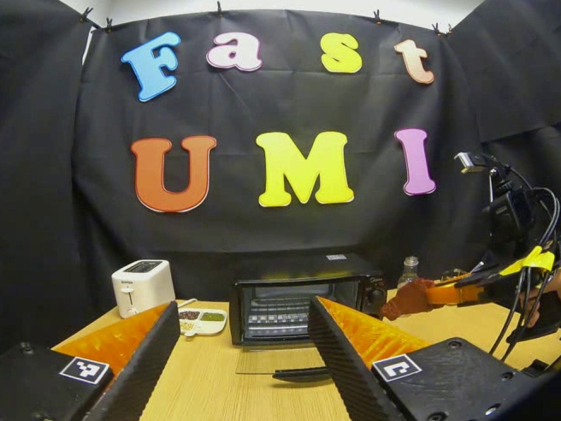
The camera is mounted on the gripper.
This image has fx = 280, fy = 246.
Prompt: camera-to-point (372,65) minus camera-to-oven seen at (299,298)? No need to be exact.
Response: 0.25 m more distance.

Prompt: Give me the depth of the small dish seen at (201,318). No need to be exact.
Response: Roughly 0.68 m.

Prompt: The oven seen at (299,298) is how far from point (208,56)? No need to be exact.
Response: Best guess: 1.07 m.

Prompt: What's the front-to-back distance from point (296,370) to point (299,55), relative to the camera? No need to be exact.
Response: Estimated 0.55 m.

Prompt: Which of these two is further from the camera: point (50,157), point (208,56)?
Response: Point (208,56) is farther.

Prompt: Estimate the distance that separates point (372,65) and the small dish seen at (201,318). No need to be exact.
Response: approx 1.28 m

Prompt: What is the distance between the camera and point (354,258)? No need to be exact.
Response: That's 0.70 m.

